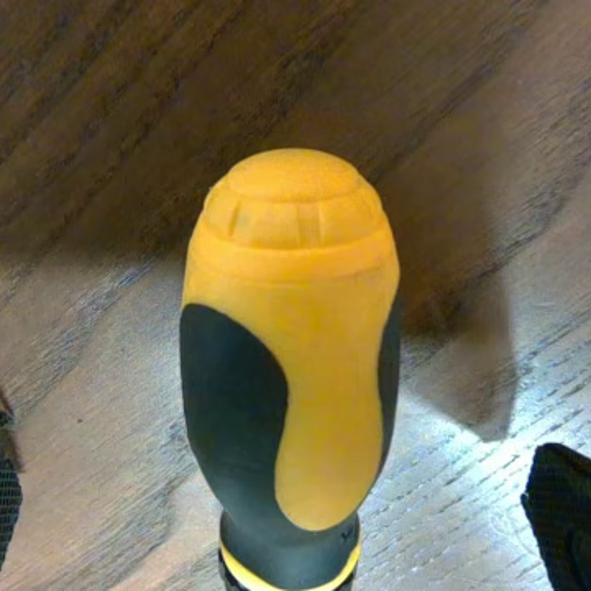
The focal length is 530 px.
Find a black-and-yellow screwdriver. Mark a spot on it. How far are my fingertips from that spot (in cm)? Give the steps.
Where the fingertips would meet: pixel (266, 488), depth ≈ 9.5 cm
Black-and-yellow screwdriver: pixel (293, 271), depth ≈ 5.6 cm
Ahead = object depth - fingertip depth = 5.6 - 9.5 = -3.9 cm
Right of the fingertips ≈ 0.3 cm
Down from the fingertips ≈ -3.7 cm
Total distance = sqrt(ahead^2 + right^2 + down^2) = sqrt((-3.9)^2 + 0.3^2 + (-3.7)^2) = 5.4 cm
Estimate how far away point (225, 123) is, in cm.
7.6
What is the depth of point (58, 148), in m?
0.077
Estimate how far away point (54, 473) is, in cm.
10.2
